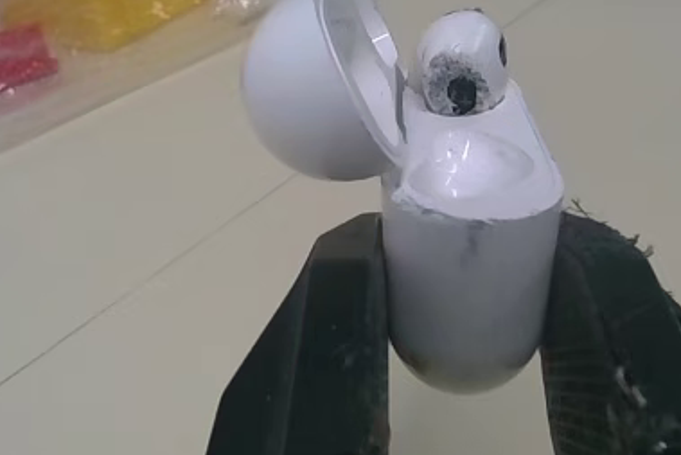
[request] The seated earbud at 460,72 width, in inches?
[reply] Roughly 0.4 in
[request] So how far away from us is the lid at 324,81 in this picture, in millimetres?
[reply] Roughly 72 mm
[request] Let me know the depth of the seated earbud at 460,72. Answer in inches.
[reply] Roughly 3.1 in
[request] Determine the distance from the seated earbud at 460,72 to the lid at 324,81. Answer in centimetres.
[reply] Roughly 1.7 cm
